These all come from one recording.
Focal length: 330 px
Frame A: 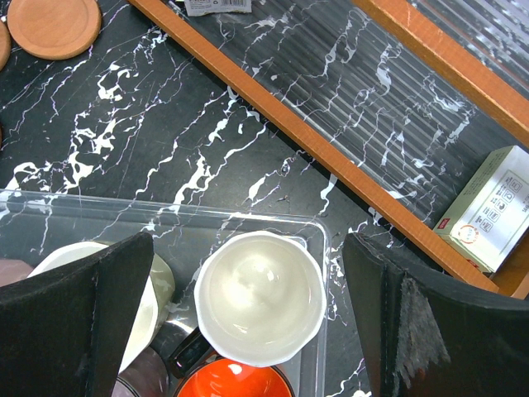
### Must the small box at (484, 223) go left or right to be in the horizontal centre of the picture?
left

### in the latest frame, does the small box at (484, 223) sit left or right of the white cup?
right

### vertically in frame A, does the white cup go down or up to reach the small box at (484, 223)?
up

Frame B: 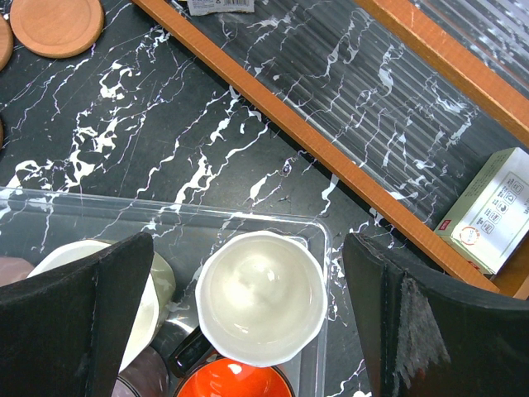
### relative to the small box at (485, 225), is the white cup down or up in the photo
down

